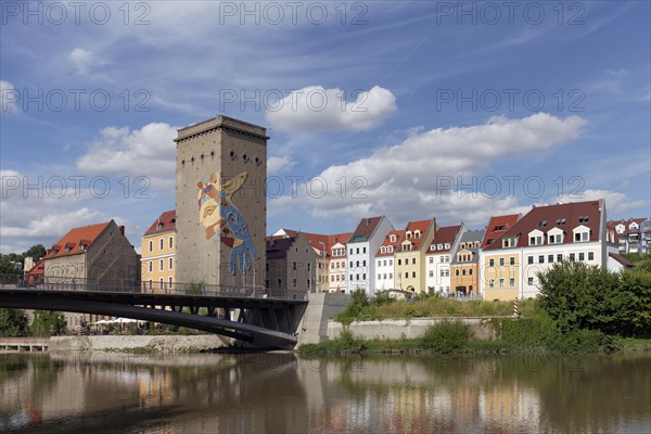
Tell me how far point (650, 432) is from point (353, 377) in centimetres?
2361

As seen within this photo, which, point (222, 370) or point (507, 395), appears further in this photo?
point (222, 370)

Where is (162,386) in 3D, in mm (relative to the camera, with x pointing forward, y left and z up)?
(45812, 10320, -10731)

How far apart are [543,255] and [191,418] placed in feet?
179

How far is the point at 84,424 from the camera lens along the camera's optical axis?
104ft

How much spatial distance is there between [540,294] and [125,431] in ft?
140

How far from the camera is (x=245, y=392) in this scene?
42.1m

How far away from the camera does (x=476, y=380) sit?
4303 cm

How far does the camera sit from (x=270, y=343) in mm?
76750

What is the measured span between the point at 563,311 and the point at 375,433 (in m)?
35.8

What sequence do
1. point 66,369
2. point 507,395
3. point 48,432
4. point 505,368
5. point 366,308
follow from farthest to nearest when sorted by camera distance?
point 366,308 > point 66,369 > point 505,368 > point 507,395 > point 48,432

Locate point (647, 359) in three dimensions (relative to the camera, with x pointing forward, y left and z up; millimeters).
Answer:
(50906, -22592, -10020)

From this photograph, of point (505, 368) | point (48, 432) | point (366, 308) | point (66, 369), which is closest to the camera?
point (48, 432)

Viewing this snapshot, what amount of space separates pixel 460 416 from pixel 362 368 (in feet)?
73.4

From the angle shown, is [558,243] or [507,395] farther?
[558,243]

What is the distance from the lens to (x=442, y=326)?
205 ft

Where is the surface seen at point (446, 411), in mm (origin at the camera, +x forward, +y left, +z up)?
(32531, -5429, -8740)

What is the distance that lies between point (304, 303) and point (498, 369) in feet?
92.9

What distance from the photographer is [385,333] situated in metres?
67.7

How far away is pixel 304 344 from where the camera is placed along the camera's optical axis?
71000 millimetres

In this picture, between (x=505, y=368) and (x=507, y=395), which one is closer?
(x=507, y=395)

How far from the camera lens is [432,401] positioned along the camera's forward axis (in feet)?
116

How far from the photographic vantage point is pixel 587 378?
139 feet
